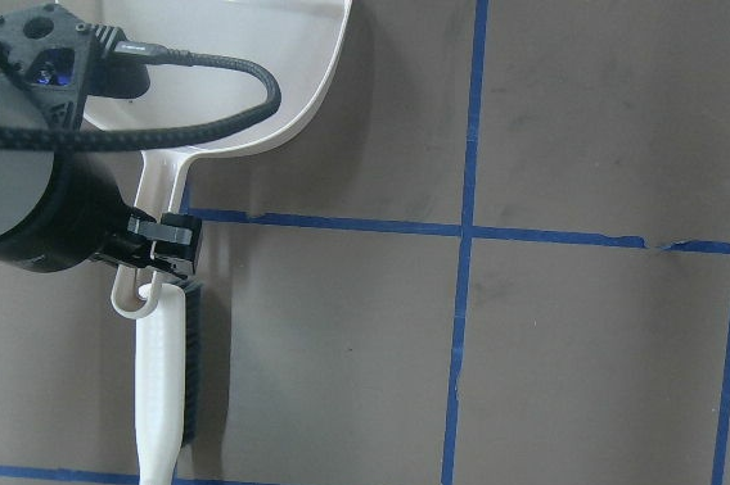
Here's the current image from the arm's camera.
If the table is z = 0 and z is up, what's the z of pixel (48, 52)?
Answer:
Approximately 23.6 centimeters.
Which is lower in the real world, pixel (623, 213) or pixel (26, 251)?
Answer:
Pixel (623, 213).
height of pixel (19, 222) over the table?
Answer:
Approximately 24.6 centimeters.
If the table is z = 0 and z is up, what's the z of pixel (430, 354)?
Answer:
Approximately 0.0 centimeters.
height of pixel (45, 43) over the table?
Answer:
Approximately 23.7 centimeters.
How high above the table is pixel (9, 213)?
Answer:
Approximately 24.7 centimeters.
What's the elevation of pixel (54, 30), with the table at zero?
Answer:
Approximately 23.3 centimeters.
